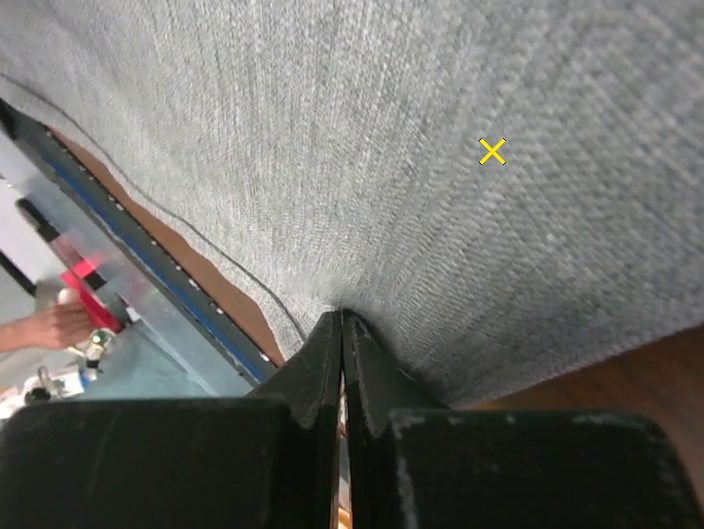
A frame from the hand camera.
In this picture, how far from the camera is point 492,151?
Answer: 3 inches.
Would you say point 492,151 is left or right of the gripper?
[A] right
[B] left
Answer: [A] right
